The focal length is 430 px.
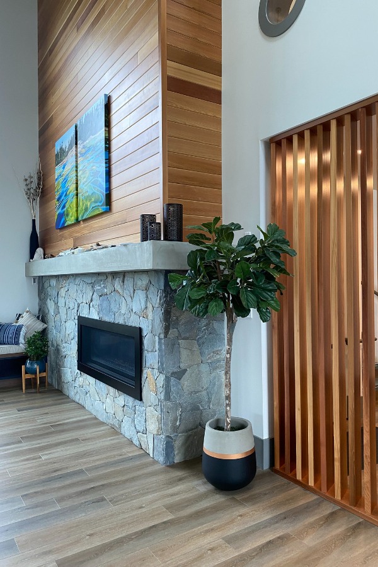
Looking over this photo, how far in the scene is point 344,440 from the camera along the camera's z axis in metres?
2.41

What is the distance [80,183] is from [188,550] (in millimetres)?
3352

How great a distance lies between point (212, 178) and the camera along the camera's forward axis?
3.13 m

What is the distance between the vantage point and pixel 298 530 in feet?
7.02

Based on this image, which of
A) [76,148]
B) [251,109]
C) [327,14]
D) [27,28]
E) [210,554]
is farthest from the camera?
[27,28]

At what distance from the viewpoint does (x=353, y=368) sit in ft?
7.61

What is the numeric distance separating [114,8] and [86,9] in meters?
0.80

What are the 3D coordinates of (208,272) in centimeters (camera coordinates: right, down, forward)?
(11, -7, 257)

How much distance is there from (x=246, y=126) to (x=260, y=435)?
207 cm

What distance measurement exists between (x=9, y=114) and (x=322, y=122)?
4592 millimetres

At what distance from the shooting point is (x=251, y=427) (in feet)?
8.75

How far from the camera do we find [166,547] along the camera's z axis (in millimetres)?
2027

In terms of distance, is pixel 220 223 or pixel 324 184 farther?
pixel 220 223

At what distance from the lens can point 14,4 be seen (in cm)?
572

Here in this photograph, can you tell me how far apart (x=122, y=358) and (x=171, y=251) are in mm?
1200

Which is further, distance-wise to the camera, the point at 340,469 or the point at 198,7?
the point at 198,7

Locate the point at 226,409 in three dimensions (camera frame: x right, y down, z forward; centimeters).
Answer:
(23, 76, 261)

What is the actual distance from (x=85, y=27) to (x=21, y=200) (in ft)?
7.77

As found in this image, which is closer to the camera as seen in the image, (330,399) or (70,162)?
(330,399)

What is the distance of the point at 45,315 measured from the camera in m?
5.51

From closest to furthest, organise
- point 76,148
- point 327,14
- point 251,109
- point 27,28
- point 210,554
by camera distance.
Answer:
point 210,554 < point 327,14 < point 251,109 < point 76,148 < point 27,28

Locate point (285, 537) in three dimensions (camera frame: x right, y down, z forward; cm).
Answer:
(47, 122, 209)

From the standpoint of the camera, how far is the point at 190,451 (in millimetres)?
3037
